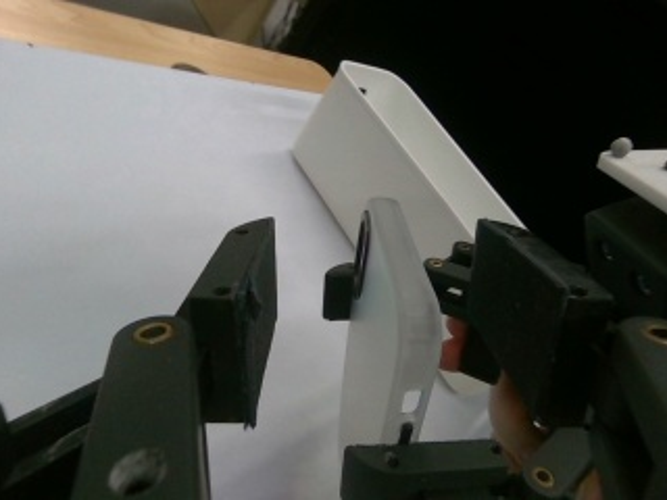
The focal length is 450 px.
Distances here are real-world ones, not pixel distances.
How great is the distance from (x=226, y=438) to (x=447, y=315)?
13.1 cm

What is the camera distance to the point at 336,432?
26.6 cm

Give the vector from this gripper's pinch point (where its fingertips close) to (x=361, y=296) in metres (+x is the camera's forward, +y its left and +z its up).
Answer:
(0.046, -0.001, -0.010)

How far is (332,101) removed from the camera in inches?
14.47

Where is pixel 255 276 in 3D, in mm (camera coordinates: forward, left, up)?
(90, 16, -5)

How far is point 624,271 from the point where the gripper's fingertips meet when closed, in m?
0.087

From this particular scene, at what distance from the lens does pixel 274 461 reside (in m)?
0.234

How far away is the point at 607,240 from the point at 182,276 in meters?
0.218

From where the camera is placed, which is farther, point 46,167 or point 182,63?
point 182,63

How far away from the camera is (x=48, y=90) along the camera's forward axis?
295 millimetres

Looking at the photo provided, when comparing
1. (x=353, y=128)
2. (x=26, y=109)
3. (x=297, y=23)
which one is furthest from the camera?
(x=297, y=23)

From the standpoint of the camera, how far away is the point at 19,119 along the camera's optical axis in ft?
0.881

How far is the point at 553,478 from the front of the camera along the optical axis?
4.87 inches

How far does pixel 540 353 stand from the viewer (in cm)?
8.3

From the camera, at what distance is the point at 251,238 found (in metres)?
0.103

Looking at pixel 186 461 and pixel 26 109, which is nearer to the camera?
pixel 186 461

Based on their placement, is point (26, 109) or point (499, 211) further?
point (499, 211)

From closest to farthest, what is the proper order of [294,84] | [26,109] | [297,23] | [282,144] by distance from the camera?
[26,109] < [282,144] < [294,84] < [297,23]

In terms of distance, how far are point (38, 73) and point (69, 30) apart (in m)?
0.105

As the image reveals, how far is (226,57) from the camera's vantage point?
50.1 centimetres

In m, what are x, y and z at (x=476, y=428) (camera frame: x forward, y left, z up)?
(0.339, -0.107, -0.134)

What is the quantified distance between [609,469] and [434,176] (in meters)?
0.366

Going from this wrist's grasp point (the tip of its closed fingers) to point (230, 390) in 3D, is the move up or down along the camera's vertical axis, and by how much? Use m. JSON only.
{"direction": "down", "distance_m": 0.019}

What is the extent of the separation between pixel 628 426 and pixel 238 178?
31.9 cm

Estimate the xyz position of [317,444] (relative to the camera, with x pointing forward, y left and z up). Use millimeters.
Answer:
(254, 9, -110)

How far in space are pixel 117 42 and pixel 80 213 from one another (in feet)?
0.756

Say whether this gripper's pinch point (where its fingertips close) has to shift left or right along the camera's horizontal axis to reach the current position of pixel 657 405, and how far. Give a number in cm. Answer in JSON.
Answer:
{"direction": "right", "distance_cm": 3.2}
